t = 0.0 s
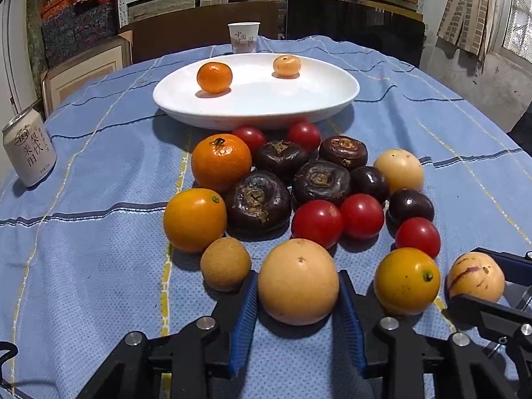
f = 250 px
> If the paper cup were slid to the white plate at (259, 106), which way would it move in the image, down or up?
down
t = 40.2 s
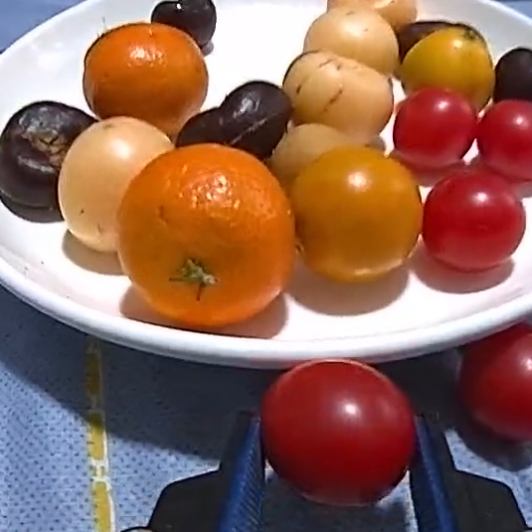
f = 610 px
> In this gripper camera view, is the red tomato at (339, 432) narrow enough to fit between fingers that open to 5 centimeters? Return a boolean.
True
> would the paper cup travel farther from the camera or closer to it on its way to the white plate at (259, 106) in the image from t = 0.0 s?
closer
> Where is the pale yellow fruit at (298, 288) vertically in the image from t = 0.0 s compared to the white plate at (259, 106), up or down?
down
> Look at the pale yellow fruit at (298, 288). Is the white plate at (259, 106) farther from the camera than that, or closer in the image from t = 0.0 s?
farther
